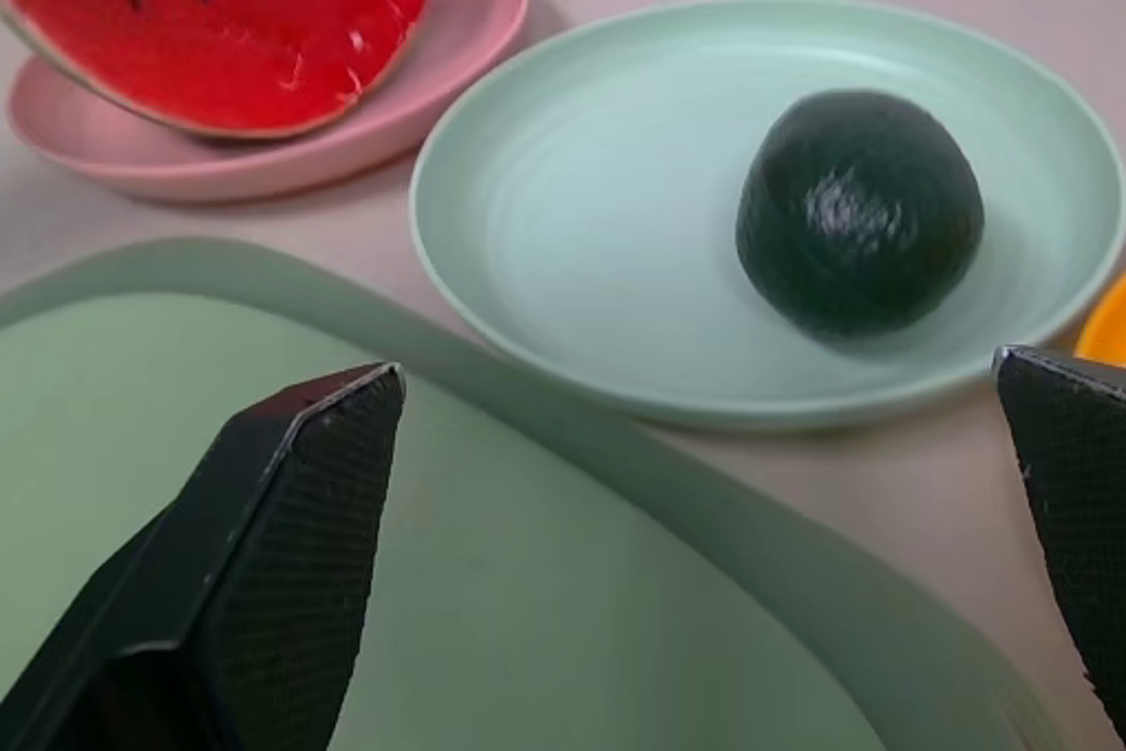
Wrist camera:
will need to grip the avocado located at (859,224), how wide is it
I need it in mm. 57 mm
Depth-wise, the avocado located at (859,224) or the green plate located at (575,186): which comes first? the avocado
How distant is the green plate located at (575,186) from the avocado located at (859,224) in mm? 101 mm
